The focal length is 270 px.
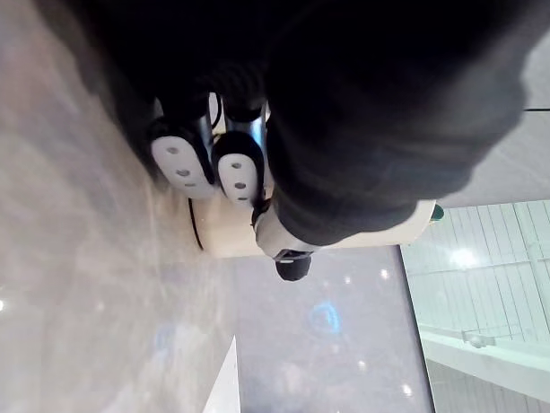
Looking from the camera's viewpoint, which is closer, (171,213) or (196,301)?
(171,213)

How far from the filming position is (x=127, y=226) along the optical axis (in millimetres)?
80

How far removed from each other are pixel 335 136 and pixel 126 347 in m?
0.078

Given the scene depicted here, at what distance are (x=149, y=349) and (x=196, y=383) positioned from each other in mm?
76

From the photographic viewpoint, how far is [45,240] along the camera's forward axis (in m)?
0.050

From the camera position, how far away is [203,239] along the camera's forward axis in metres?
0.160

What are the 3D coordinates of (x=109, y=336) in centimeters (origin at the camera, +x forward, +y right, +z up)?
(6.7, -4.1, -3.2)

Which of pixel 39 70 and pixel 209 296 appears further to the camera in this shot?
pixel 209 296

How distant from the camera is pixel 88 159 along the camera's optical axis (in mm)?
64

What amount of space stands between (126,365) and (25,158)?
6.0 centimetres

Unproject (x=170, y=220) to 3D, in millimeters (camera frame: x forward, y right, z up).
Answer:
(117, -45, -6)

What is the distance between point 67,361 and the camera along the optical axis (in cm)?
5.3

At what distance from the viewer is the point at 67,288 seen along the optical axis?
5.5 centimetres

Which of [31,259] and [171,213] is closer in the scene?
[31,259]

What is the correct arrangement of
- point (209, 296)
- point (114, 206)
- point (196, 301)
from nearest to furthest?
point (114, 206)
point (196, 301)
point (209, 296)

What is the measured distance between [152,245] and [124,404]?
1.82 inches

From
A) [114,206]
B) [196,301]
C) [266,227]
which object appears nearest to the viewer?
[114,206]

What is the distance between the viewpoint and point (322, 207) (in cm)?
7.1

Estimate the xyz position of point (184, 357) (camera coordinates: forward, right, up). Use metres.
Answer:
(0.125, -0.042, -0.071)

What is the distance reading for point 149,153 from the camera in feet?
0.328

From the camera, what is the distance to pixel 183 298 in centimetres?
12.9

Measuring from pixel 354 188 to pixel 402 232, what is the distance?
0.322ft
